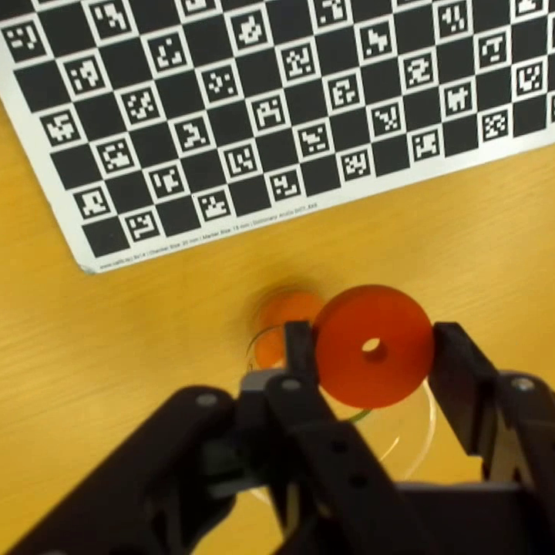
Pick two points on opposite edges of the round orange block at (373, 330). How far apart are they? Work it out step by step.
Physical size ~ 3.5 cm
Opposite edges: (371, 285), (377, 408)
Size in the image = sqrt((377 - 371)**2 + (408 - 285)**2) = 123 px
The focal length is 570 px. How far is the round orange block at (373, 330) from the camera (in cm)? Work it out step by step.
Distance = focal length * physical size / size in the image = 570 * 3.5 / 123 = 16.2 cm
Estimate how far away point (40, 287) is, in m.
0.316
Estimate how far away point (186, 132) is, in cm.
28.4
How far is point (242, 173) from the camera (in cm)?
29.9
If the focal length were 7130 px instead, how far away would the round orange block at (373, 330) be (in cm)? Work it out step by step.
Distance = focal length * physical size / size in the image = 7130 * 3.5 / 123 = 202.9 cm
